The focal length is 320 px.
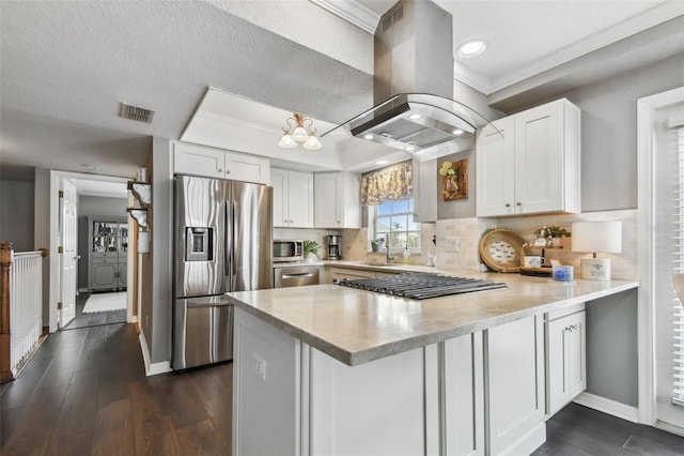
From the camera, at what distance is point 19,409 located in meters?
2.31

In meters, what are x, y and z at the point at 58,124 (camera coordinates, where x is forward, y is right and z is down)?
(2.70, -2.38, -0.87)

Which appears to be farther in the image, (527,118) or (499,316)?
(527,118)

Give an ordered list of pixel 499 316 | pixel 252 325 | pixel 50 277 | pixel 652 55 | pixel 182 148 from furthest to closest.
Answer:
pixel 50 277
pixel 182 148
pixel 652 55
pixel 252 325
pixel 499 316

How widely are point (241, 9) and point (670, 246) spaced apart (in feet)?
9.52

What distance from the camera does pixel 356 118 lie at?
1.71 m

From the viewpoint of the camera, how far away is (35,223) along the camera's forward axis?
14.3ft

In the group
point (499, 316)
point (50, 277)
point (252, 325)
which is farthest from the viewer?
point (50, 277)

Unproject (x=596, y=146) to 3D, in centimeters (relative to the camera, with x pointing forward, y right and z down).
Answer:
(240, 190, -61)

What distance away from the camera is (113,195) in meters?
8.29

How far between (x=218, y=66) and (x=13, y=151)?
10.8ft

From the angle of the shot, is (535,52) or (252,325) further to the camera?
(535,52)

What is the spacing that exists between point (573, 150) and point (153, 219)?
368cm

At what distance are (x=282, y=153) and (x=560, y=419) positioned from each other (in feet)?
11.7

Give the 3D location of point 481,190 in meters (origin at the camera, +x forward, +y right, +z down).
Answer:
(2.82, 1.22, -0.33)

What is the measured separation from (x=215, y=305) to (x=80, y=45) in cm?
226

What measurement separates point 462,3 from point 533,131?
1.17m

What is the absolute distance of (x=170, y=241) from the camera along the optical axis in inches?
122

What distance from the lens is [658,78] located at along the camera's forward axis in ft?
6.97

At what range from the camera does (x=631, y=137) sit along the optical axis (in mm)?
2225

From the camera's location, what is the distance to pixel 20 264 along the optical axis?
10.9 ft

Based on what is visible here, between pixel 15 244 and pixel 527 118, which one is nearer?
pixel 527 118

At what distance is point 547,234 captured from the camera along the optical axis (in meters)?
2.48
